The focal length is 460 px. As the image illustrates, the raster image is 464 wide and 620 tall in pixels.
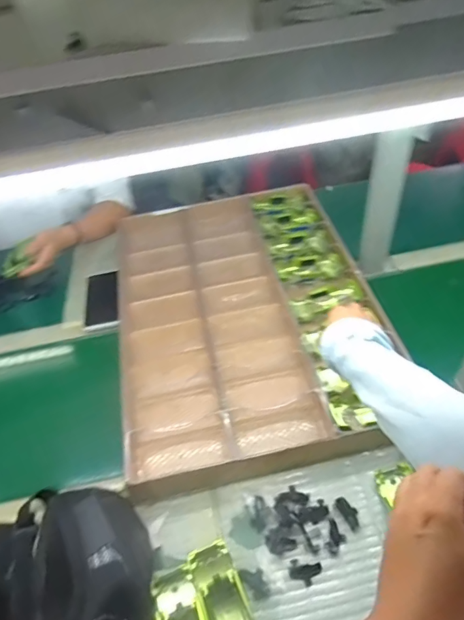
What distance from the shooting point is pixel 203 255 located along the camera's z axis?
108.0 centimetres

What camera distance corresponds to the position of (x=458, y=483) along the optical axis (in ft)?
0.945

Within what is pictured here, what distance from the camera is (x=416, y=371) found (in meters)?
0.432

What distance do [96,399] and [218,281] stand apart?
41.1 cm

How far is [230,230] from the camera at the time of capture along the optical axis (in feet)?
3.500

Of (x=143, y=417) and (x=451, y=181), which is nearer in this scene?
(x=143, y=417)

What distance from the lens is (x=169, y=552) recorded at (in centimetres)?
60.5

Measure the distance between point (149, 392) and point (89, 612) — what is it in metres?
0.321

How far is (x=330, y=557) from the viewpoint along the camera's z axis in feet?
1.925

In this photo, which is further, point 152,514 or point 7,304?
point 7,304

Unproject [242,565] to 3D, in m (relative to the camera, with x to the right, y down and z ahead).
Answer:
(0.014, 0.328, 0.592)

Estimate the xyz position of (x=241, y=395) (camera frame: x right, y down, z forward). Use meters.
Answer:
(0.016, 0.140, 0.754)

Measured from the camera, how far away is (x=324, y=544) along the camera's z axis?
59.6 centimetres

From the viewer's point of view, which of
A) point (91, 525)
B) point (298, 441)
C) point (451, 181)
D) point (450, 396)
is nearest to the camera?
point (450, 396)

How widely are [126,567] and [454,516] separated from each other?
443 mm

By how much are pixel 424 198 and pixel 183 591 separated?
1.281 m

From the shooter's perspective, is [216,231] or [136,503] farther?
[216,231]

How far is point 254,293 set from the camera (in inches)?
37.04

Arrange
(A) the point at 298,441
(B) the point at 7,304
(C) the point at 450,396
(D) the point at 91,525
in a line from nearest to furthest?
1. (C) the point at 450,396
2. (D) the point at 91,525
3. (A) the point at 298,441
4. (B) the point at 7,304

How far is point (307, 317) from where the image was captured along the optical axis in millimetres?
818

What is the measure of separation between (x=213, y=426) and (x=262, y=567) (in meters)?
0.199

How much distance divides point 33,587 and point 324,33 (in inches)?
26.37

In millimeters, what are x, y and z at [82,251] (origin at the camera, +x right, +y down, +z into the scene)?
(-345, -136, 1062)
